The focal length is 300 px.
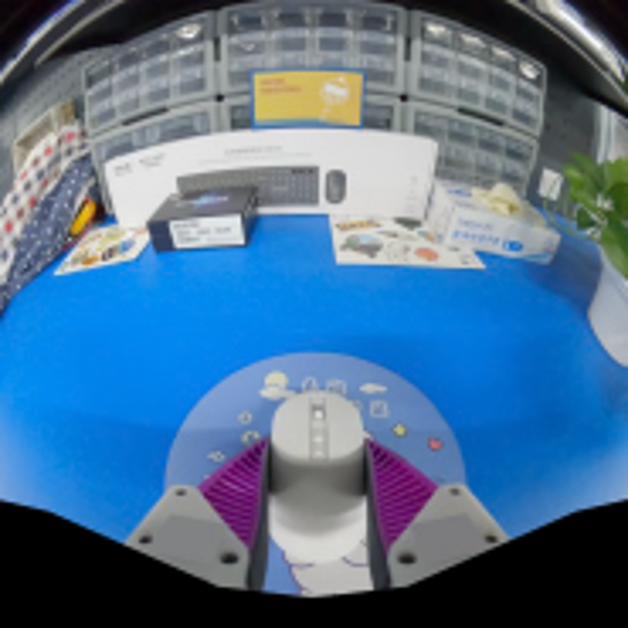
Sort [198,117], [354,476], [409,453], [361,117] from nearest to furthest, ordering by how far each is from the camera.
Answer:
[354,476]
[409,453]
[361,117]
[198,117]

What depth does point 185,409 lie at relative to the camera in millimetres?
217

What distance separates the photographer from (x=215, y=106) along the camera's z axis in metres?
0.36

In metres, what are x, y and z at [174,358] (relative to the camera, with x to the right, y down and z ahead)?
(-0.130, 0.040, 0.253)

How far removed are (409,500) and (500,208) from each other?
16.25 inches

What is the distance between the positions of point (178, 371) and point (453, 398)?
24.1cm

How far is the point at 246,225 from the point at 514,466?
1.294ft

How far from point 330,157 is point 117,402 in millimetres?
395

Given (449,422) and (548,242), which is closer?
(449,422)

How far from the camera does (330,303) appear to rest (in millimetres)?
305

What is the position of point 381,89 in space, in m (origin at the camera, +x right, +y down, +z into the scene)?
(0.103, -0.345, 0.347)

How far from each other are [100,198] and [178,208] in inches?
11.94

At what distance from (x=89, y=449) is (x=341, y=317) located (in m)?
0.27

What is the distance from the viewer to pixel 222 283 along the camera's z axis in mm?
328

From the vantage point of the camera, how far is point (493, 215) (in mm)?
343

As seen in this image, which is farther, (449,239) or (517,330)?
(449,239)

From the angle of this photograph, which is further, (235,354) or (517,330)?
(517,330)

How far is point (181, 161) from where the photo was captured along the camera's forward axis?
373 mm

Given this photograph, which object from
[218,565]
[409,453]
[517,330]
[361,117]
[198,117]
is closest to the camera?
[218,565]

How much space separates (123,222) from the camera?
43.4 centimetres

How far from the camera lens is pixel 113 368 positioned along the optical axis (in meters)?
0.24

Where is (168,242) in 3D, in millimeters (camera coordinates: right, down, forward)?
(-202, -101, 370)

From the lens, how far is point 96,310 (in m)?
0.30
